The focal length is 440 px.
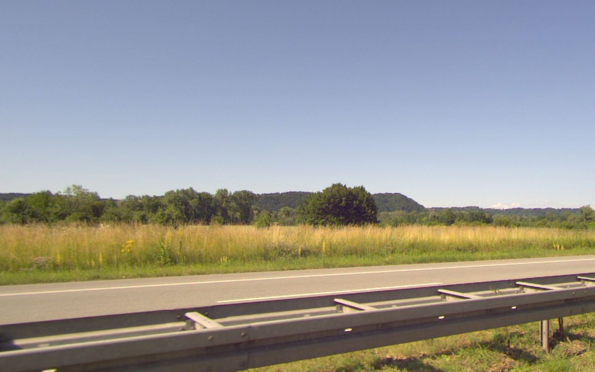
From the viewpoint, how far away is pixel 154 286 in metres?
10.5

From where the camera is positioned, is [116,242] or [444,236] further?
[444,236]

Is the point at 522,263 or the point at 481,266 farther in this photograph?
the point at 522,263

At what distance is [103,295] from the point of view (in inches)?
360

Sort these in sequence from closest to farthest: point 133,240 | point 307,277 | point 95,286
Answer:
point 95,286 < point 307,277 < point 133,240

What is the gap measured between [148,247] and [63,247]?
3.03 metres

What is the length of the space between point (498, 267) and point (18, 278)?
47.4 ft

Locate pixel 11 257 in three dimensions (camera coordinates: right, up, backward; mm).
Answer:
(-10077, -2471, -16333)

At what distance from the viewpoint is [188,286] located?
10.2 meters

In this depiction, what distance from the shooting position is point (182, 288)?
9871 millimetres

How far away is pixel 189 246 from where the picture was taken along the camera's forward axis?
19419mm

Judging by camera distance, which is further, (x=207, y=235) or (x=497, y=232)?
(x=497, y=232)

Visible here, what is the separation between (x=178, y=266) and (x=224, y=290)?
6117 millimetres

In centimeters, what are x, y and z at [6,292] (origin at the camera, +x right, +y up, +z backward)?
(-622, -222, -988)

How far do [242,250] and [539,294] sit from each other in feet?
54.3

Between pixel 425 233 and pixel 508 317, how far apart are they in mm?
22270

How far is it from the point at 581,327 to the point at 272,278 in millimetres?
7726

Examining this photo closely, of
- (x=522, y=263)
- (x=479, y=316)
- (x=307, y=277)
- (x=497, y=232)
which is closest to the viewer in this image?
(x=479, y=316)

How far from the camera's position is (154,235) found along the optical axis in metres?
19.1

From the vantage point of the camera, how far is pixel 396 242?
959 inches

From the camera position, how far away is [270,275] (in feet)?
41.3

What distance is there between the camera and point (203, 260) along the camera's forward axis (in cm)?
1856

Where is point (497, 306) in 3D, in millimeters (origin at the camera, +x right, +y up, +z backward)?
(1980, -1144, -4155)
